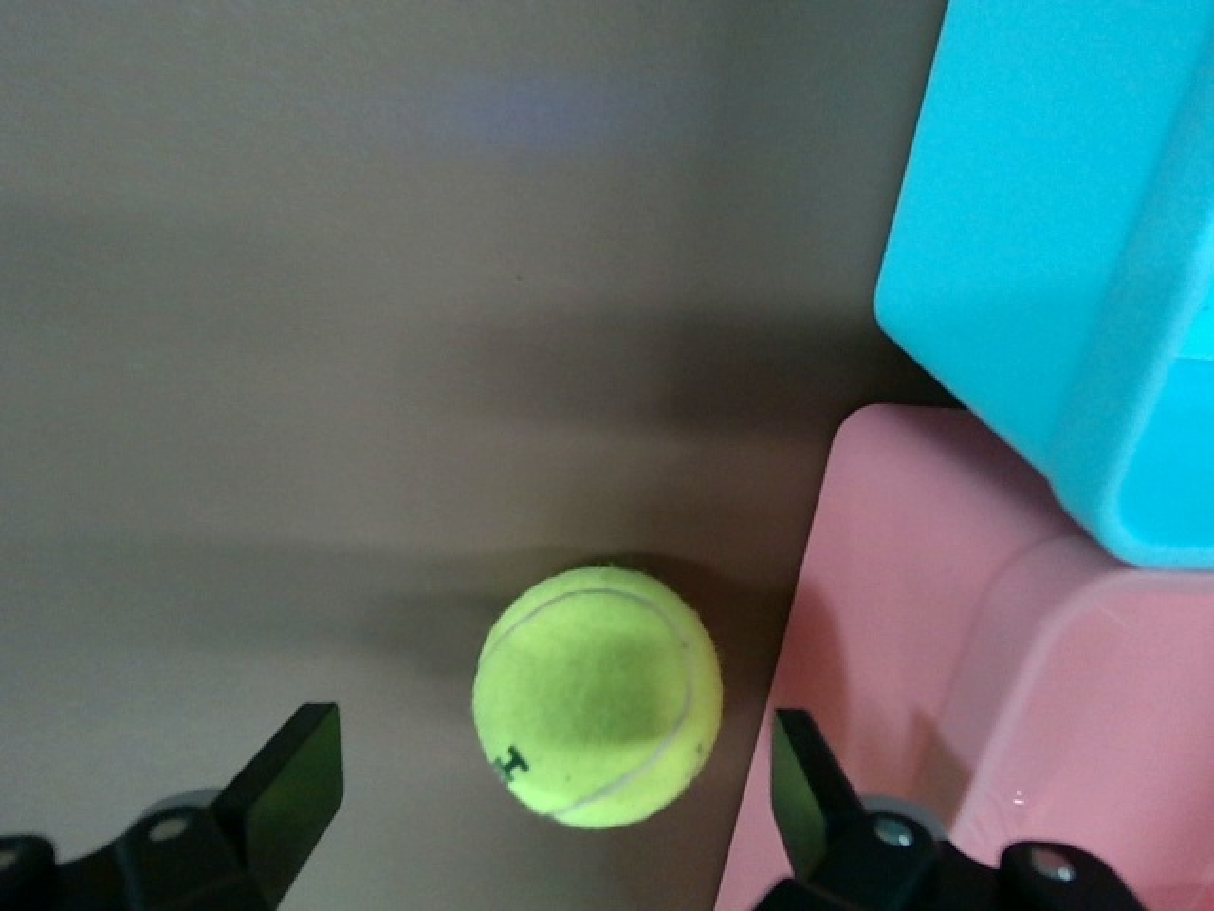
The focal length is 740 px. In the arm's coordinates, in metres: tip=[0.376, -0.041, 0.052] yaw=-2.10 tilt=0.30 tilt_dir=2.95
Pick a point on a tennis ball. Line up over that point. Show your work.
Tennis ball: at (596, 691)
Going straight down, the gripper lands at: (560, 690)
Offset right in the picture ≈ 0.009 m
Offset up in the picture ≈ -0.001 m
Picture right, in the arm's axes = (cos(yaw), sin(yaw)) = (cos(-2.10), sin(-2.10)) = (-0.505, -0.863)
Picture up, in the arm's axes = (-sin(yaw), cos(yaw)) = (0.863, -0.505)
Move = offset right · picture right + offset up · picture up = 0.009 · (-0.505, -0.863) + (-0.001) · (0.863, -0.505) = (-0.005, -0.007) m
Goal = tip + move = (0.376, -0.041) + (-0.005, -0.007) = (0.371, -0.048) m
Length of the move = √((-0.005)² + (-0.007)²) = 0.009 m
Lined up already (within 0.02 m)? 0.009 < 0.02, so yes
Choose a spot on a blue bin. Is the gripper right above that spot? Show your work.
Blue bin: at (1048, 279)
Going straight down, the gripper lands at: (560, 690)
Offset right in the picture ≈ 0.087 m
Offset up in the picture ≈ 0.097 m
Picture right, in the arm's axes = (cos(yaw), sin(yaw)) = (cos(-2.10), sin(-2.10)) = (-0.505, -0.863)
Picture up, in the arm's axes = (-sin(yaw), cos(yaw)) = (0.863, -0.505)
Move = offset right · picture right + offset up · picture up = 0.087 · (-0.505, -0.863) + 0.097 · (0.863, -0.505) = (0.040, -0.124) m
Goal = tip + move = (0.376, -0.041) + (0.040, -0.124) = (0.416, -0.165) m
Length of the move = √(0.040² + (-0.124)²) = 0.130 m
Lined up (within 0.02 m)? 0.130 ≥ 0.02, so no
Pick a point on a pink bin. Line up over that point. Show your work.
Pink bin: at (996, 674)
Going straight down, the gripper lands at: (560, 690)
Offset right in the picture ≈ 0.073 m
Offset up in the picture ≈ 0.035 m
Picture right, in the arm's axes = (cos(yaw), sin(yaw)) = (cos(-2.10), sin(-2.10)) = (-0.505, -0.863)
Picture up, in the arm's axes = (-sin(yaw), cos(yaw)) = (0.863, -0.505)
Move = offset right · picture right + offset up · picture up = 0.073 · (-0.505, -0.863) + 0.035 · (0.863, -0.505) = (-0.007, -0.081) m
Goal = tip + move = (0.376, -0.041) + (-0.007, -0.081) = (0.369, -0.122) m
Length of the move = √((-0.007)² + (-0.081)²) = 0.081 m
Lined up already (within 0.02 m)? 0.081 ≥ 0.02, so no
